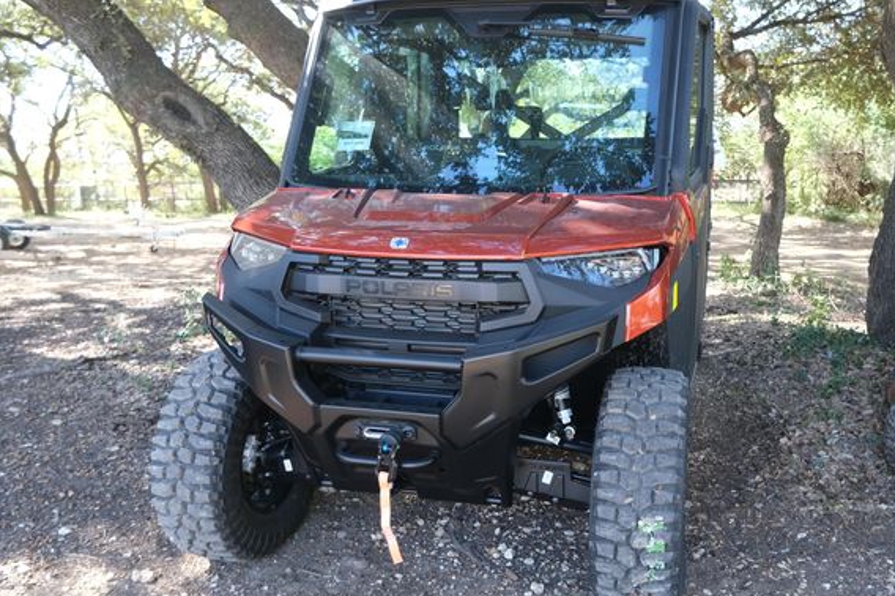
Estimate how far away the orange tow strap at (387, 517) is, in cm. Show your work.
Endpoints: (382, 470), (395, 566)
True size ≈ 34.4 cm
Size in pixels = √((395 - 382)² + (566 - 470)²) = 97 px
Focal length ≈ 870 px
Depth = focal length · true size / size in pixels = 870 · 34.4 / 97 = 308.5 cm
